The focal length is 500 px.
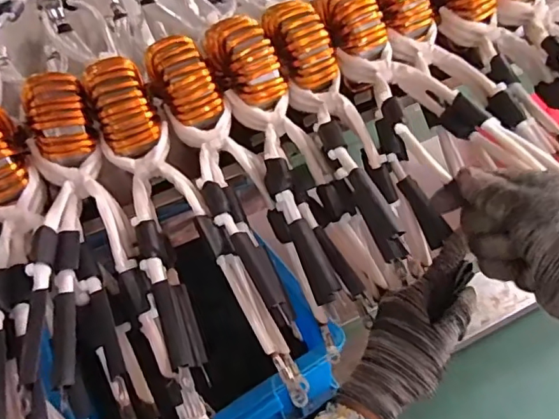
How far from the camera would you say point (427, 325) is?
0.375 metres

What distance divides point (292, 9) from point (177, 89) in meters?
0.120

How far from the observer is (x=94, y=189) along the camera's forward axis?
37.1cm

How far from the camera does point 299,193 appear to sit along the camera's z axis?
0.402 meters

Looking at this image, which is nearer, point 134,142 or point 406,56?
point 134,142

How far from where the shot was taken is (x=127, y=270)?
0.351m

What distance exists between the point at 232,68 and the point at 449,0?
0.211 metres

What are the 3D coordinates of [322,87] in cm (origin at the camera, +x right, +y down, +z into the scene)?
(3.8, -10.6, 44.0)

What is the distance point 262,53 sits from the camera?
40.7 centimetres

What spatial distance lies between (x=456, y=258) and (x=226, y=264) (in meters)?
0.179

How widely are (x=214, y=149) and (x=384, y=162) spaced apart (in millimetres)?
136

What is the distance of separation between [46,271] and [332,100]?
0.249 m

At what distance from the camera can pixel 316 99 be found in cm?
41.6

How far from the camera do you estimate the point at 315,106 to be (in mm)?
418

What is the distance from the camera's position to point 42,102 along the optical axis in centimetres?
37.4

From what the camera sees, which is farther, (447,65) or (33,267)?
(447,65)

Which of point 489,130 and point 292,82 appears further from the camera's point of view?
point 292,82

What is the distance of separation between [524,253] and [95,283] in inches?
10.94

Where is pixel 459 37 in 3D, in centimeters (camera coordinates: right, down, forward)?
(16.7, -16.0, 46.7)

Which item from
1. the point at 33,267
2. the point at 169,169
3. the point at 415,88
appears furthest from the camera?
the point at 415,88

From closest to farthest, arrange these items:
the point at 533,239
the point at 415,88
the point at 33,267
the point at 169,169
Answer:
1. the point at 533,239
2. the point at 33,267
3. the point at 169,169
4. the point at 415,88

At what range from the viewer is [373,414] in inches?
13.84

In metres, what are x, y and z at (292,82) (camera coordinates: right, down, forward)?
(0.011, -0.106, 0.422)
